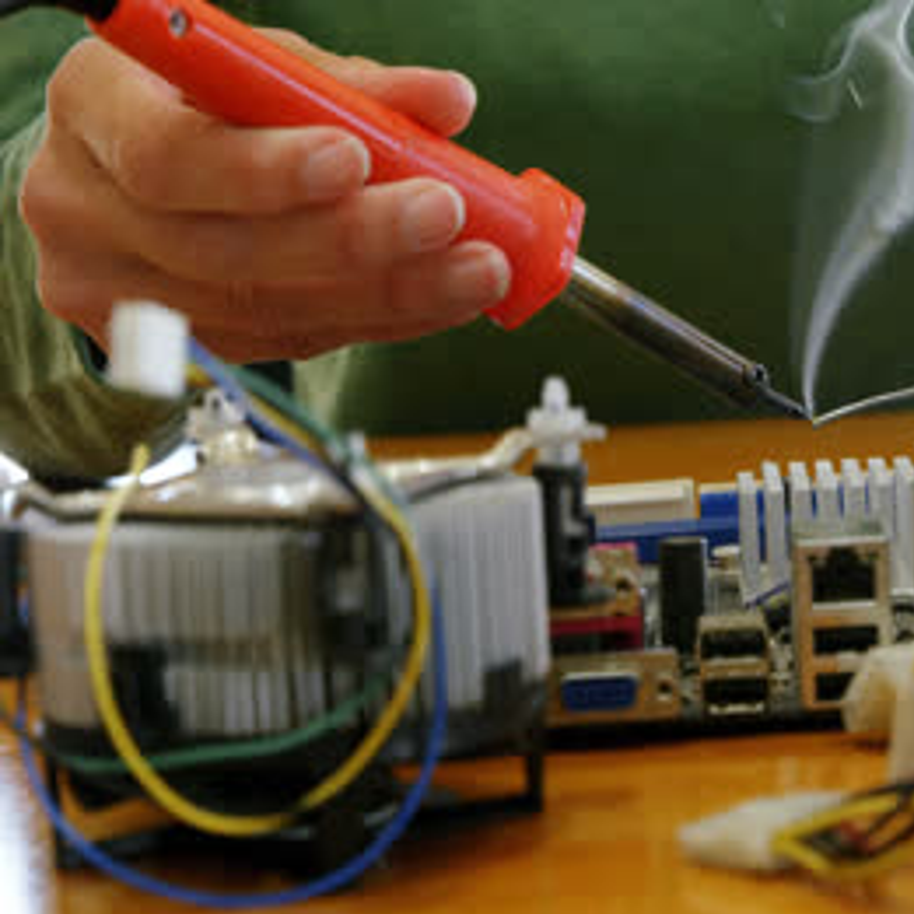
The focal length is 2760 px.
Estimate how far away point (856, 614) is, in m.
0.51
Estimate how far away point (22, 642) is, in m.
0.45
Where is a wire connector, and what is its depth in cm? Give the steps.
Pixel: (751, 831)
Endpoints: (684, 852), (845, 796)
Size in pixels = √((845 - 684)² + (852 - 796)²) = 170 px
Real size ≈ 2.8 cm
Distance from the camera = focal length × real size / size in pixels = 2760 × 2.8 / 170 = 45.5 cm
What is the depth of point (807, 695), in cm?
51.2
